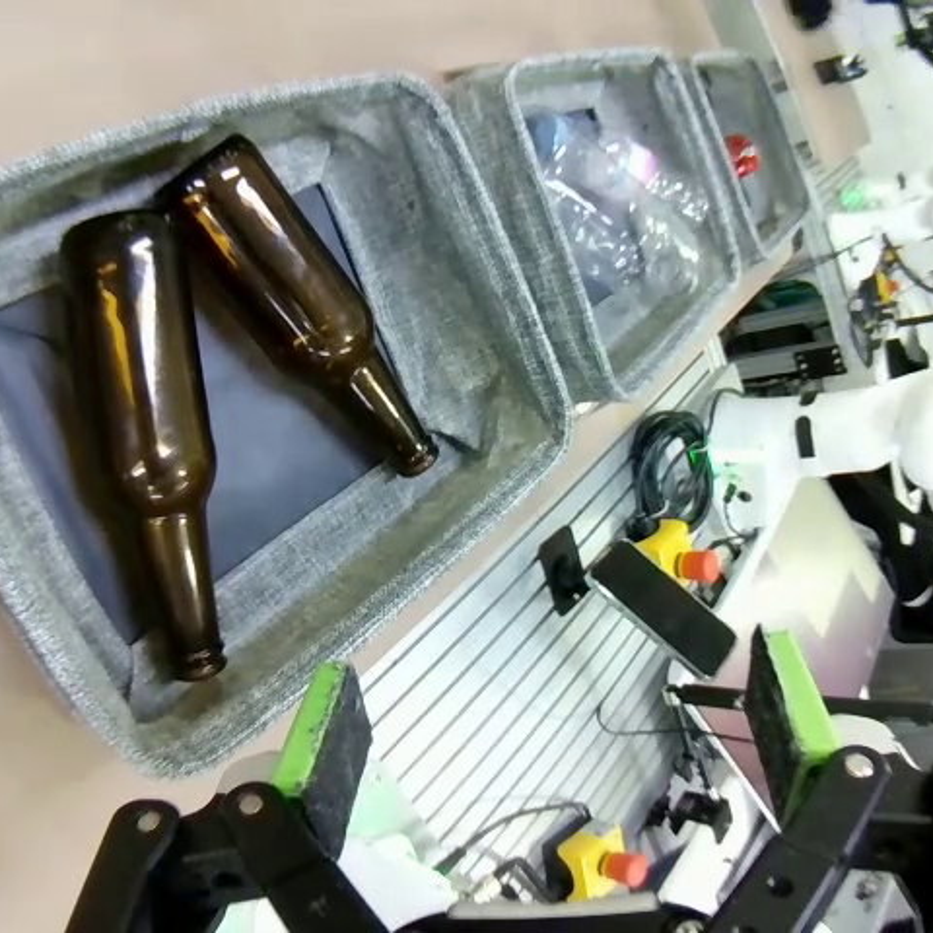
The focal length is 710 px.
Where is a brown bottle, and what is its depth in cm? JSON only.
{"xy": [304, 310], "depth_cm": 31.4}
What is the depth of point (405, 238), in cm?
37.9
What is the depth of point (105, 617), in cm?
28.5
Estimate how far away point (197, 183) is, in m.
0.27
